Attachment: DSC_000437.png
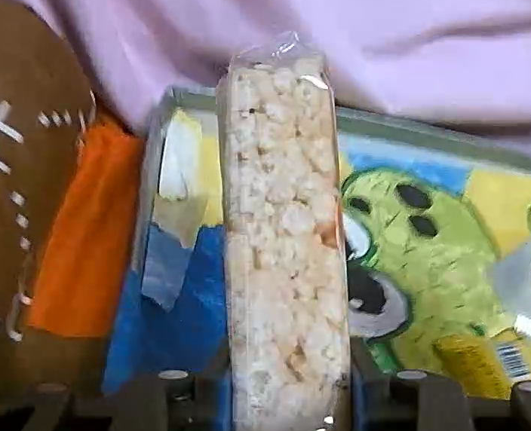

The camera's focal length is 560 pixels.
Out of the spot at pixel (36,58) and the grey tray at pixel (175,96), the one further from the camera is the grey tray at pixel (175,96).
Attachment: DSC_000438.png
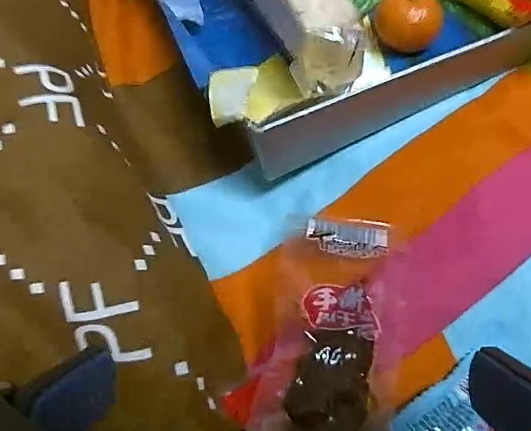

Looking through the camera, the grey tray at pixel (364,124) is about 248 mm away.
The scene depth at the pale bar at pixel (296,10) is 230 mm.
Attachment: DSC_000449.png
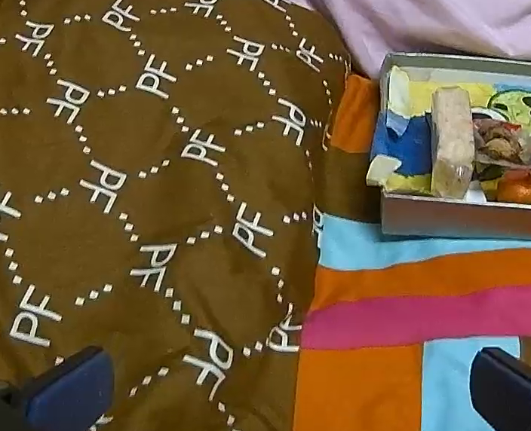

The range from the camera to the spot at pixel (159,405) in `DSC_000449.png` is 251 mm.
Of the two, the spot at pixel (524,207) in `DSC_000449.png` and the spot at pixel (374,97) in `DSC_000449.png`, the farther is the spot at pixel (374,97) in `DSC_000449.png`.
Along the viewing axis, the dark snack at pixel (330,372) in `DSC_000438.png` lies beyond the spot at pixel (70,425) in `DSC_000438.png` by 73 mm.
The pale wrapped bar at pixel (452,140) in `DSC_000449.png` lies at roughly 384 mm from the camera.
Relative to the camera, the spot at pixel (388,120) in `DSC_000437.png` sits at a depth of 331 mm.
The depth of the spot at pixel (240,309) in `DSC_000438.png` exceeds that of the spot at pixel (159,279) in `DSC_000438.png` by 31 mm.
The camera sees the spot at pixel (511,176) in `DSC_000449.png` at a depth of 382 mm.
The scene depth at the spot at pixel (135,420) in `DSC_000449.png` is 245 mm.
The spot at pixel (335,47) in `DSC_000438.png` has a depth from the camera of 226 mm.
